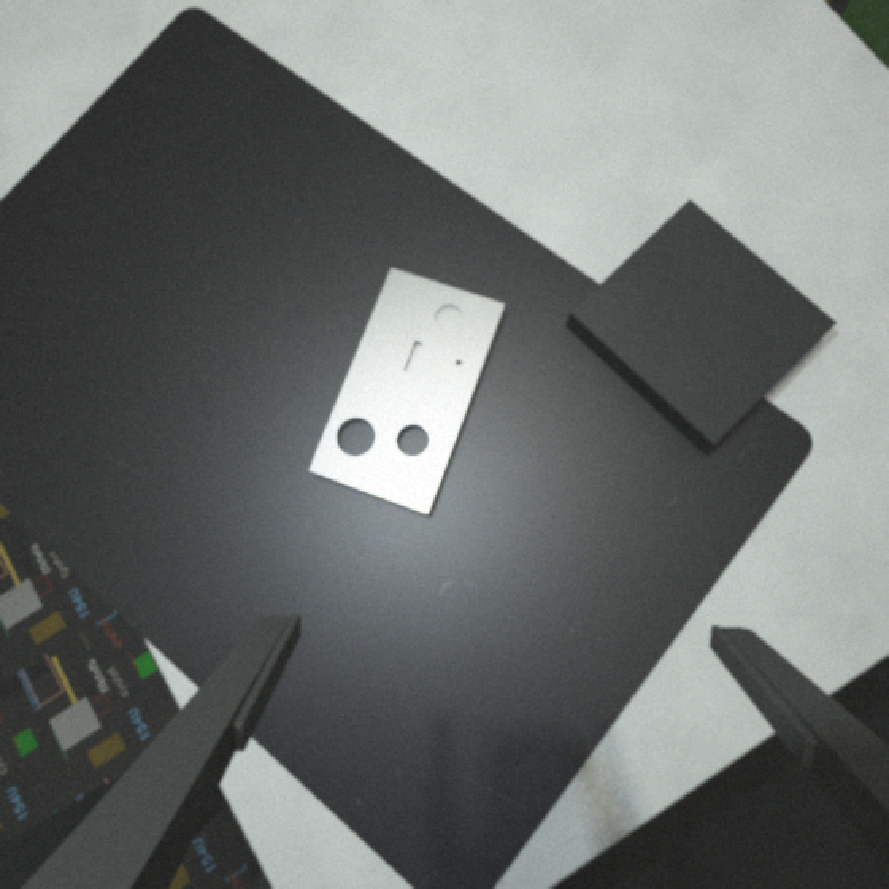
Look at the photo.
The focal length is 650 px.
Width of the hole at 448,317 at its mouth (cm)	2.0 cm
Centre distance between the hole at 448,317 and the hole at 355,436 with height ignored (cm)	10.6 cm
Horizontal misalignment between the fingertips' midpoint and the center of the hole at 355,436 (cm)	13.4 cm
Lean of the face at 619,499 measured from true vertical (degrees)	90 degrees
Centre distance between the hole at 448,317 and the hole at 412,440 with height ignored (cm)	9.1 cm
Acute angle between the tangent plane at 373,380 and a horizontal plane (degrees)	0 degrees
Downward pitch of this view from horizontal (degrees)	79 degrees
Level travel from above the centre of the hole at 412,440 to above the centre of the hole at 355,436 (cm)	3.9 cm
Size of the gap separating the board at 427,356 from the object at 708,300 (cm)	4.5 cm
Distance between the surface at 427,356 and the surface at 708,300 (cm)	19.2 cm
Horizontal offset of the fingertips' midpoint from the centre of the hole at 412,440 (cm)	10.9 cm
